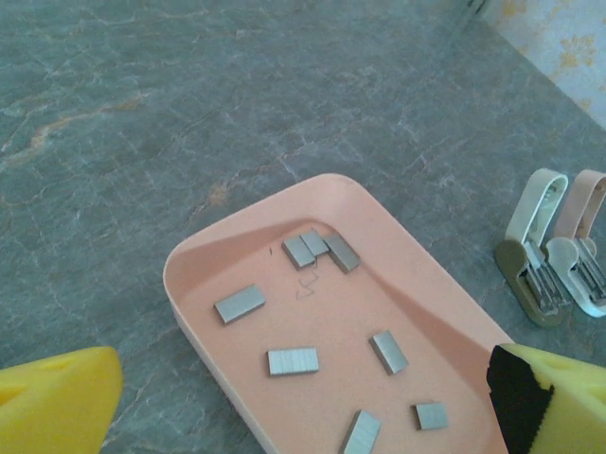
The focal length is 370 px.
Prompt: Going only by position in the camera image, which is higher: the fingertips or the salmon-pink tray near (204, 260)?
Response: The salmon-pink tray near (204, 260)

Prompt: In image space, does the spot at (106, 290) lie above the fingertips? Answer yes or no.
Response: Yes

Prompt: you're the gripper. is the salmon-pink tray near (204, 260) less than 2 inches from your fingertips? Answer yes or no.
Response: No

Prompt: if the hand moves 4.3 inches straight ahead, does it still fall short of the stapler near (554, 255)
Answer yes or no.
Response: Yes

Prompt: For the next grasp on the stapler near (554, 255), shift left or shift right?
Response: right

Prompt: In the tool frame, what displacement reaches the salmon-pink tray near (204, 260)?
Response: 2.0 inches to the left / 1.1 inches down / 3.8 inches forward

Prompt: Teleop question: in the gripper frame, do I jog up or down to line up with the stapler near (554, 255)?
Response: Down

